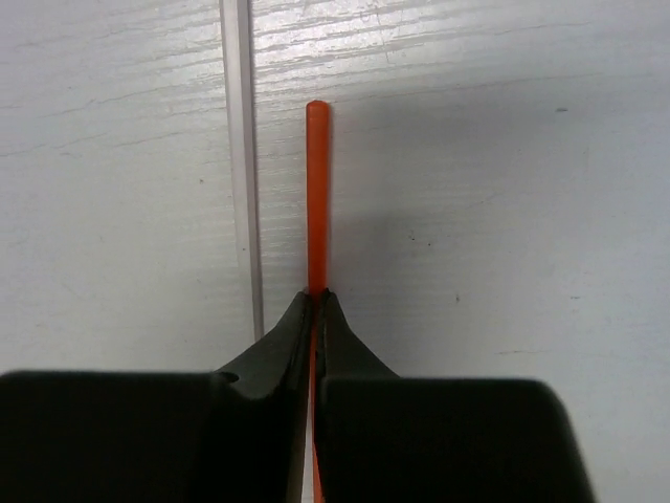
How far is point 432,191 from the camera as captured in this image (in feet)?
0.437

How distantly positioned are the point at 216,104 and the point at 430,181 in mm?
72

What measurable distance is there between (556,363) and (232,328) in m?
0.123

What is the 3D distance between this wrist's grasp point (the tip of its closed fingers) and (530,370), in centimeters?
8.5

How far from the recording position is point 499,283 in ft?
0.471

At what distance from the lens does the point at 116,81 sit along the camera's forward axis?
126mm

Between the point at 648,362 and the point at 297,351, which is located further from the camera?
the point at 648,362

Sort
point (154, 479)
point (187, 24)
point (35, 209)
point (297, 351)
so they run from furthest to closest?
point (35, 209), point (187, 24), point (297, 351), point (154, 479)

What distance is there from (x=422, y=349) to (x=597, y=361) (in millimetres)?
66

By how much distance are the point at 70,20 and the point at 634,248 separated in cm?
19.2

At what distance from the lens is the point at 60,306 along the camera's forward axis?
0.513 ft

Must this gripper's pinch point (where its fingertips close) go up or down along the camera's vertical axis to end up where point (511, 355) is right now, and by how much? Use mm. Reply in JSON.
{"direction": "down", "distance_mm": 20}

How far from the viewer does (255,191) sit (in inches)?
5.37

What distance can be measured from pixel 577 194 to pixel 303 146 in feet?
0.294

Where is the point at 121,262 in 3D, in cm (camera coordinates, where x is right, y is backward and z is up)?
(-7.8, -14.8, -0.2)

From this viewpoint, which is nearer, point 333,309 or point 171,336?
point 333,309

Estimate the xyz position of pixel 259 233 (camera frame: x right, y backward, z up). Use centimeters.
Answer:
(-2.6, -14.2, 0.8)

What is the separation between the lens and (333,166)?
0.433 feet

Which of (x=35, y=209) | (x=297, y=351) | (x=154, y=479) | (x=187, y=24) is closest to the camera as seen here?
(x=154, y=479)

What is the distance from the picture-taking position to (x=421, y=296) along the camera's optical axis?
147mm

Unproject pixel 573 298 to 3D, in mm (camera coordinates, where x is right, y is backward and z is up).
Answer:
(84, -144, -14)

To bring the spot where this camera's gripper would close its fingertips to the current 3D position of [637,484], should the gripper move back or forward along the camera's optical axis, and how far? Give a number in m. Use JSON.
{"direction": "forward", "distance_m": 0.024}

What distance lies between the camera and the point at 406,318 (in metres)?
0.150

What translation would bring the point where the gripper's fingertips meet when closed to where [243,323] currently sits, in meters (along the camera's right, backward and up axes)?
(-0.028, -0.005, -0.008)

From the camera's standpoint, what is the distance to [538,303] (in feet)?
0.477

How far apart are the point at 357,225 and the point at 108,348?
4.38 inches

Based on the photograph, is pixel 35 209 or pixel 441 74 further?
pixel 35 209
